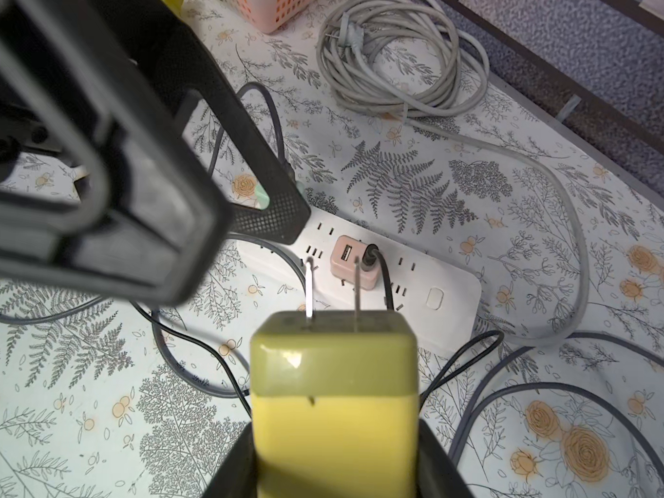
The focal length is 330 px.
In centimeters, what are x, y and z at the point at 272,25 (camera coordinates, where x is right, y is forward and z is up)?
(-8.1, 44.3, 28.0)

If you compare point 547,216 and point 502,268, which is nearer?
point 502,268

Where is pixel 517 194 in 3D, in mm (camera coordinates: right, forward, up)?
(211, 374, 58)

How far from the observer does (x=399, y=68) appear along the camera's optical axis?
0.443m

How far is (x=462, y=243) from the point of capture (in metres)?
0.350

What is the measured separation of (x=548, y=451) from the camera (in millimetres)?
278

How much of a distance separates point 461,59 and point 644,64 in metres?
0.188

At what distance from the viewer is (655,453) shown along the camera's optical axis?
0.274m

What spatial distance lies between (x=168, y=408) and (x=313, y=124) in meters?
0.321

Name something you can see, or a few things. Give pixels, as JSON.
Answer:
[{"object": "adapter", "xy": [348, 261]}]

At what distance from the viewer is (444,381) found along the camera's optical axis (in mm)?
294

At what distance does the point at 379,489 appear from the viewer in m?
0.079

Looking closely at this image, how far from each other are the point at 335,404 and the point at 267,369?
0.018m

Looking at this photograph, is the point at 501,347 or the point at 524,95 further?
the point at 524,95

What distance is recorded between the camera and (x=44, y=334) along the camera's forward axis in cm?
30.4

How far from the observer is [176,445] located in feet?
0.897

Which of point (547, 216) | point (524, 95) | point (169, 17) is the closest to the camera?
point (169, 17)

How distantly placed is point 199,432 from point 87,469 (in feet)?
0.297
